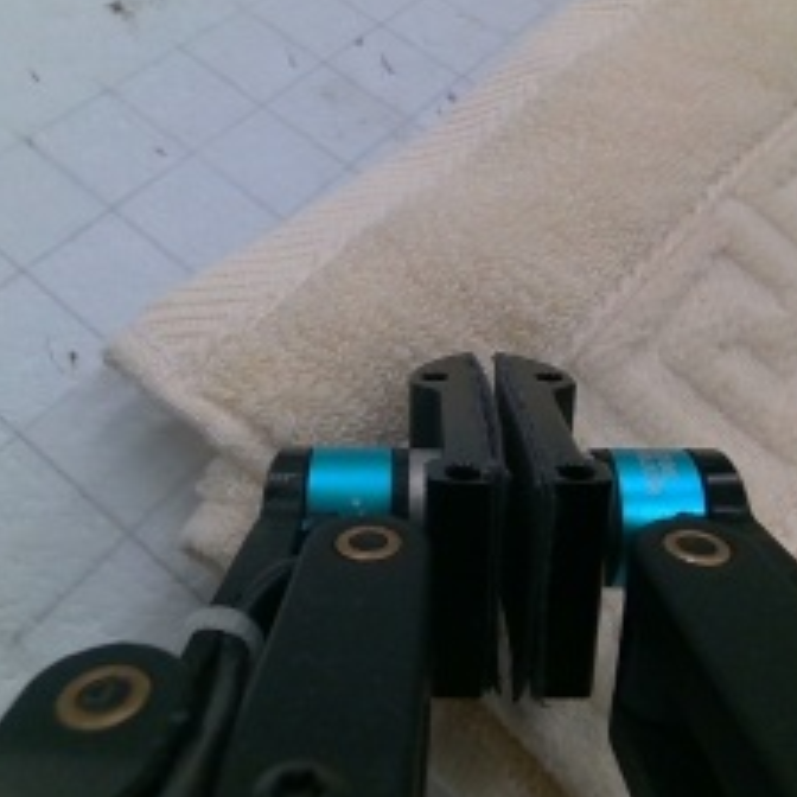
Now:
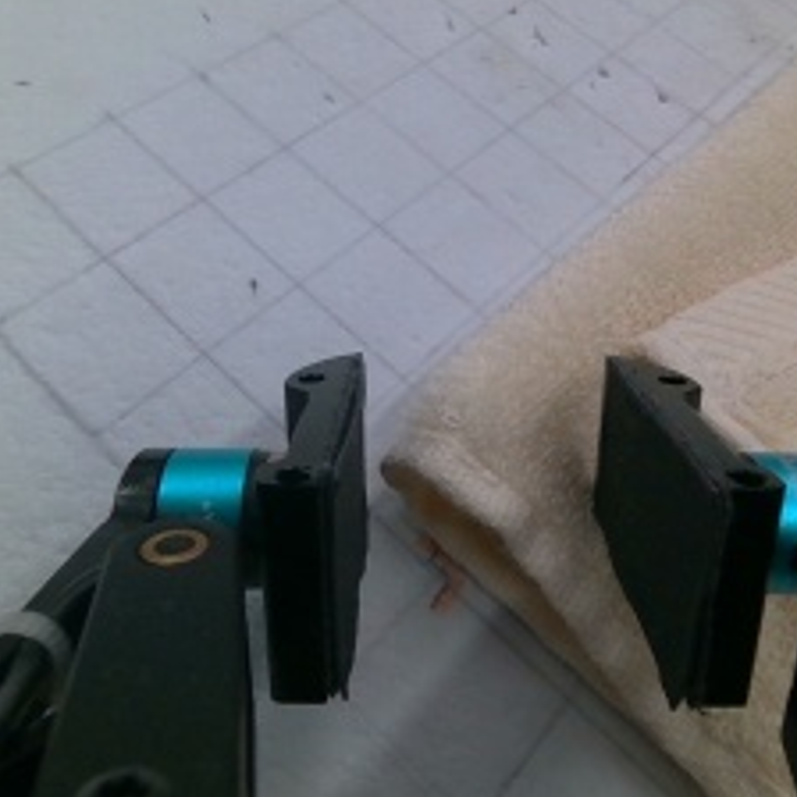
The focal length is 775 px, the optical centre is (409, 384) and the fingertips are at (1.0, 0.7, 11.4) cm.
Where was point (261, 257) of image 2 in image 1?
[82, 327]
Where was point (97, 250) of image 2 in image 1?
out of view
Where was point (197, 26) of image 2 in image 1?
[25, 88]
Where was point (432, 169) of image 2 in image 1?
[265, 216]
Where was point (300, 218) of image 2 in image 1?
[125, 282]
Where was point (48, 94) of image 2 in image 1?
out of view
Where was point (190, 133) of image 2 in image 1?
[13, 202]
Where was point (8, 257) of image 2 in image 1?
out of view
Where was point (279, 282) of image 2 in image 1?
[99, 352]
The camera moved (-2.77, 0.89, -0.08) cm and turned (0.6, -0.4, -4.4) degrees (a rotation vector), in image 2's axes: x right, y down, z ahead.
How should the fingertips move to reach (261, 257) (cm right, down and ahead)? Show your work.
Same point in image 1: (82, 327)
Lens distortion: small
Without the rotation = (82, 327) rotated by (-0.6, 0.4, 4.4) degrees = (94, 311)
Shift in x = 94 - 261 = -167 px
Pixels from centre = 94 - 409 = -315 px
Depth = (focal length * move right - pixels from centre * move ahead) / shift = (775 * (-2.77) - (-315) * (-0.08)) / (-167) = (-2146.75 - 25.2) / (-167) = -2171.95 / (-167) = 13.0 cm
Right of the camera = (x - centre x) * depth / focal length = (261 - 409) * 13.0 / 775 = -2.5 cm
Down from the camera = (y - centre y) * depth / focal length = (257 - 384) * 13.0 / 775 = -2.1 cm
Offset = (right, down, depth) - fingertips = (-2.5, -2.1, 13.0) - (1.0, 0.7, 11.4) = (-3.5, -2.8, 1.6) cm
Between the fingers? no
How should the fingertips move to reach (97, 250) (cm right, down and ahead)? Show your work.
Same point in image 1: out of view, so can't triangulate
Depth by eye ~ 12.3 cm
Right of the camera = (x - centre x) * depth / focal length = (97 - 409) * 12.3 / 775 = -5.0 cm
Down from the camera = (y - centre y) * depth / focal length = (250 - 384) * 12.3 / 775 = -2.1 cm
Offset = (right, down, depth) - fingertips = (-5.0, -2.1, 12.3) - (1.0, 0.7, 11.4) = (-6.0, -2.8, 0.9) cm
Between the fingers? no
